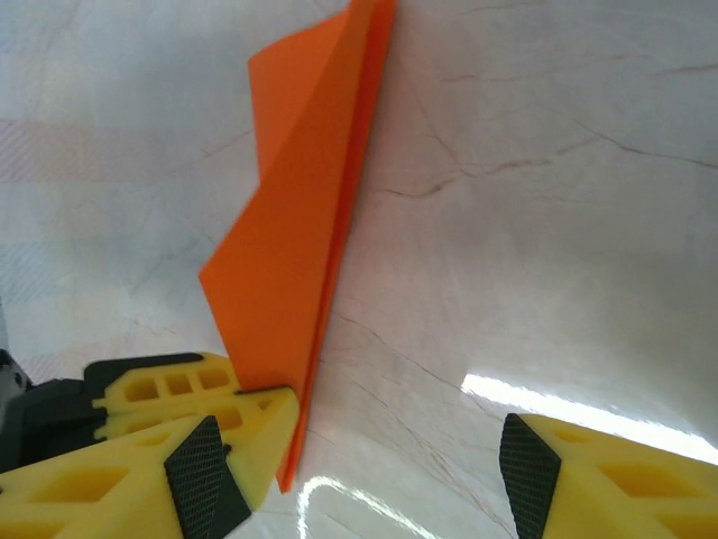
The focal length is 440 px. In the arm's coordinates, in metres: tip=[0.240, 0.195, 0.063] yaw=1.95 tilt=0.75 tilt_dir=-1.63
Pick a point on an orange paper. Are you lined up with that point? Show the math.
Orange paper: pixel (267, 280)
Spot straight below the gripper: (477, 361)
Gap right in the image ≈ -0.055 m
Gap up in the image ≈ 0.024 m
Image right, in the arm's axes = (cos(yaw), sin(yaw)) = (cos(1.95), sin(1.95)) = (-0.370, 0.929)
Image up, in the arm's axes = (-sin(yaw), cos(yaw)) = (-0.929, -0.370)
Move = gap right × image right + gap up × image up = -0.055 × (-0.370, 0.929) + 0.024 × (-0.929, -0.370) = (-0.002, -0.060) m
Goal = tip + move = (0.240, 0.195) + (-0.002, -0.060) = (0.238, 0.135) m
Distance to move = √((-0.002)² + (-0.060)²) = 0.060 m
Lined up (within 0.02 m)? 0.060 ≥ 0.02, so no
